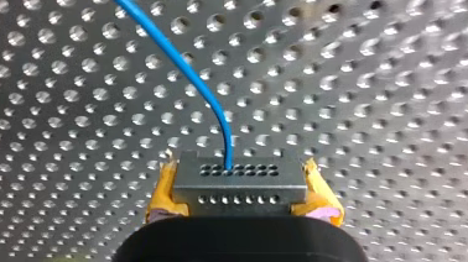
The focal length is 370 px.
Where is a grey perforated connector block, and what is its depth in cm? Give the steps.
Location: (255, 189)
Endpoints: (175, 184), (305, 184)
Apparent span = 305 - 175 = 130 px
Real span: about 4.0 cm
Depth = focal length * real span / apparent span = 370 * 4.0 / 130 = 11.4 cm
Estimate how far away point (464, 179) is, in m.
0.242
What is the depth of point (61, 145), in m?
0.268
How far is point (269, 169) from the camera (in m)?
0.121
